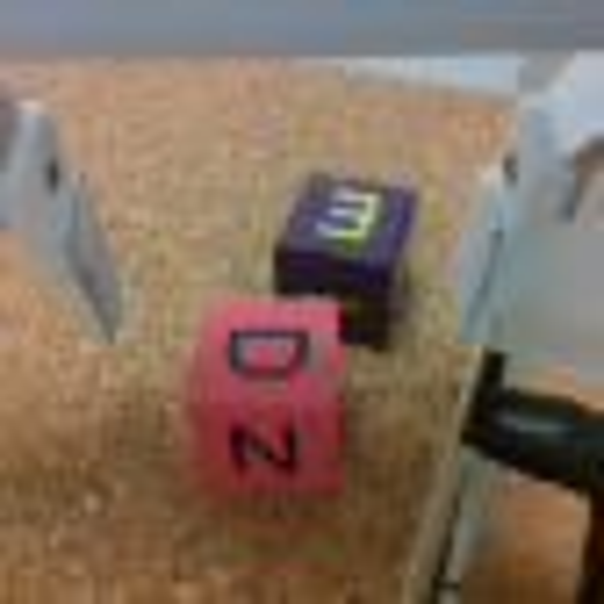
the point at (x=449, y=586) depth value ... 59cm
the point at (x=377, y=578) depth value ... 18cm
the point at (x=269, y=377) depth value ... 17cm
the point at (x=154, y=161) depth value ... 30cm
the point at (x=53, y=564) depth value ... 18cm
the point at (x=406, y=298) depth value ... 24cm
